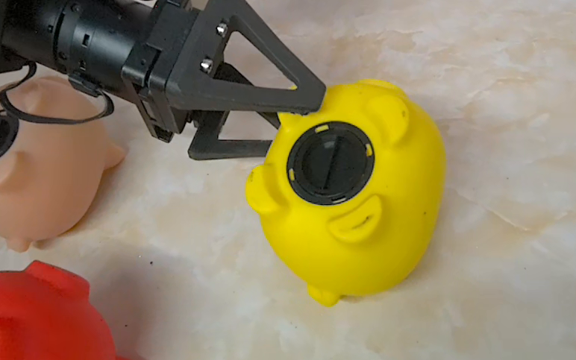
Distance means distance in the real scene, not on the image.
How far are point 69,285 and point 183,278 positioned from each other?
9.2 centimetres

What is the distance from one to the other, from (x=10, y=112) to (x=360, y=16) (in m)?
0.324

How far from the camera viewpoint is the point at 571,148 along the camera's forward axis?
34.9 cm

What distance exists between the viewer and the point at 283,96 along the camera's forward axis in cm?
26.5

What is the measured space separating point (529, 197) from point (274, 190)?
0.586 feet

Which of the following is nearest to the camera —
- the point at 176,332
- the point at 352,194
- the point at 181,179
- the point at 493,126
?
the point at 352,194

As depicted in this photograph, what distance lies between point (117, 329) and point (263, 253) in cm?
10.9

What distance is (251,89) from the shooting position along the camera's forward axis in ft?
0.856

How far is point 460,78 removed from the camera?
1.353ft

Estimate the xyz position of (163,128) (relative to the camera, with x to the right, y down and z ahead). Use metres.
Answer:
(-0.076, -0.030, 0.300)

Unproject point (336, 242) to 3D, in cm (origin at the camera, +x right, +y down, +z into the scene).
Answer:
(2.3, 2.7, 25.0)

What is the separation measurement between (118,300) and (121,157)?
0.127m

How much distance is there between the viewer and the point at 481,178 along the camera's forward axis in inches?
13.80

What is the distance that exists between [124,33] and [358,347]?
21.4cm

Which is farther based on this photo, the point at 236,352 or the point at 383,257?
the point at 236,352

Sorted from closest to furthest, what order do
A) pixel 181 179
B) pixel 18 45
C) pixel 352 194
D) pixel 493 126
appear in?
pixel 352 194 → pixel 18 45 → pixel 493 126 → pixel 181 179

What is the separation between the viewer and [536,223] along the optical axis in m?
0.322

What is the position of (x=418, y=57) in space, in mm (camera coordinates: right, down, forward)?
(113, -102, 438)

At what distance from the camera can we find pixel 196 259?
0.363m

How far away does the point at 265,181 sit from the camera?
0.265m

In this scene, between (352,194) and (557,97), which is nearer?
(352,194)

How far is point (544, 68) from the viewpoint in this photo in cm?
39.8
